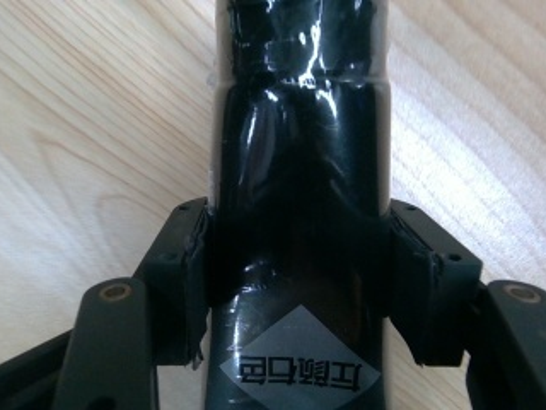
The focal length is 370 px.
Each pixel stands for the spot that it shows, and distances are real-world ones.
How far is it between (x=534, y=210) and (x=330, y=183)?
8.5cm

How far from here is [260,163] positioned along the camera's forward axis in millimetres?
77

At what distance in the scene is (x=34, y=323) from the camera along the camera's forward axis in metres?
0.128

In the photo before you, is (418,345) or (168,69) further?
(168,69)

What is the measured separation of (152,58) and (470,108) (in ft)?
0.339

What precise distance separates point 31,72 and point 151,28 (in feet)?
0.143

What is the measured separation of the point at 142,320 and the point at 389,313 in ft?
0.185

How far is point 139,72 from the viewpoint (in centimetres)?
12.1

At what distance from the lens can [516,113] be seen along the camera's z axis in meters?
0.118

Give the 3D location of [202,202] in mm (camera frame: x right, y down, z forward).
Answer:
(-21, -1, 107)

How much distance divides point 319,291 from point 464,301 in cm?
2.8

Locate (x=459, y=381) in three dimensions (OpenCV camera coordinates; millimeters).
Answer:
(63, 60, 127)

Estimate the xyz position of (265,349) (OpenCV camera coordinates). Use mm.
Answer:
(-2, 31, 79)

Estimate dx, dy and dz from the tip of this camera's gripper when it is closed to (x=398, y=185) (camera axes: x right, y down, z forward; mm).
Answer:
(35, -13, 9)

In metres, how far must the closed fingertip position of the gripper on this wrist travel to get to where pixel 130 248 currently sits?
0.056

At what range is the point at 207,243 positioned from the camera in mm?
83

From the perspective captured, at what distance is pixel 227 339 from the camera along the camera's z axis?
8.0cm

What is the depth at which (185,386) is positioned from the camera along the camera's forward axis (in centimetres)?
12.5

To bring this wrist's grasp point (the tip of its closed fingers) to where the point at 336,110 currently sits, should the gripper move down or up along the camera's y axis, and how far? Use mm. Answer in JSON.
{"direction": "up", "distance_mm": 26}

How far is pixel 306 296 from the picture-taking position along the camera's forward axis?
0.078 meters

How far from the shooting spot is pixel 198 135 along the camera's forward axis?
4.79 inches

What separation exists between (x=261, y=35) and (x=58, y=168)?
0.291ft

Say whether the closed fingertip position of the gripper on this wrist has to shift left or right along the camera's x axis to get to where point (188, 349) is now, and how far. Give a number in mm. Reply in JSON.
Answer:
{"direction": "left", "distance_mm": 23}

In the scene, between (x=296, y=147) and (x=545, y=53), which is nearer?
(x=296, y=147)
